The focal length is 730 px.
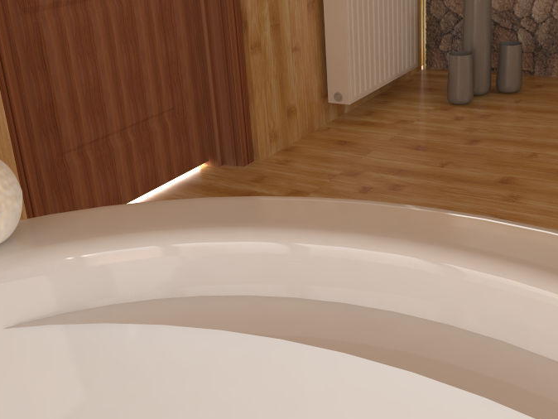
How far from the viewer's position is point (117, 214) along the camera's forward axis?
2.06 ft

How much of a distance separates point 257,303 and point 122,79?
185cm

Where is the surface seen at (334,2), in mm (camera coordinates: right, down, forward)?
(216, -810, 2850)

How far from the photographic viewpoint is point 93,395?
2.02 ft

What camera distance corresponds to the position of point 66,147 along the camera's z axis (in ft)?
7.07

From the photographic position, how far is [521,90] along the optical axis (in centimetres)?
335

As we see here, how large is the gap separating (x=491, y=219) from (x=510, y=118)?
257 centimetres

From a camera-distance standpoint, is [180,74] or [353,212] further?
[180,74]

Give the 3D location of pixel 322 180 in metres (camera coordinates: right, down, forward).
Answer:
(0.15, -0.10, 2.53)

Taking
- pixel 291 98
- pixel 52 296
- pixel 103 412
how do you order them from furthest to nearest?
1. pixel 291 98
2. pixel 103 412
3. pixel 52 296

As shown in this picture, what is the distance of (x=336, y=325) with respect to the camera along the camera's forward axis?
0.55 metres

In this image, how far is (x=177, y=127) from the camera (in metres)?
2.55

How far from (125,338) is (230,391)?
10cm

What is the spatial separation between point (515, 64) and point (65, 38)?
6.67 feet

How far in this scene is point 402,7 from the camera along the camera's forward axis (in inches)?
128

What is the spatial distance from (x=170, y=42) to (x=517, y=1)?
184 cm

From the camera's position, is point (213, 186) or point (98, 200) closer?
point (98, 200)

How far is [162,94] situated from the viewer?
246 centimetres

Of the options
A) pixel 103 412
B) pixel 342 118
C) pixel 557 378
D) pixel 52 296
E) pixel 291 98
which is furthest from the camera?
pixel 342 118

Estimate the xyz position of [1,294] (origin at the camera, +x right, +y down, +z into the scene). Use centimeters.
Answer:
(-22, 7, 57)

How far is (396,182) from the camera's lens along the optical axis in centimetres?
246

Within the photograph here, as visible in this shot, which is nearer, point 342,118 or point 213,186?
point 213,186

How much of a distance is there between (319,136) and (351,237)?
7.96ft
